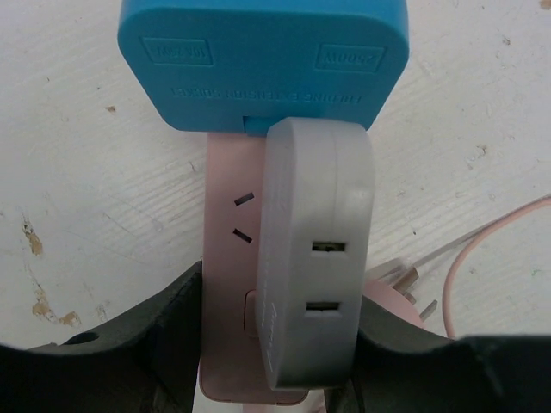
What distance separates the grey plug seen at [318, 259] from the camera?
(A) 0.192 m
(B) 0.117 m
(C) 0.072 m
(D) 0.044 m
C

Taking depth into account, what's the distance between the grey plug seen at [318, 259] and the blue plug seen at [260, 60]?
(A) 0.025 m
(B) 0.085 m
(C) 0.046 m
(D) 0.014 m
C

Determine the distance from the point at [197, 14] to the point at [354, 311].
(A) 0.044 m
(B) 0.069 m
B

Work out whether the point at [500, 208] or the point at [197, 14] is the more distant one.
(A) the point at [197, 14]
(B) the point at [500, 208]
B

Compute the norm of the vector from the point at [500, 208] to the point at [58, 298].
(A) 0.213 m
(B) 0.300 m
A

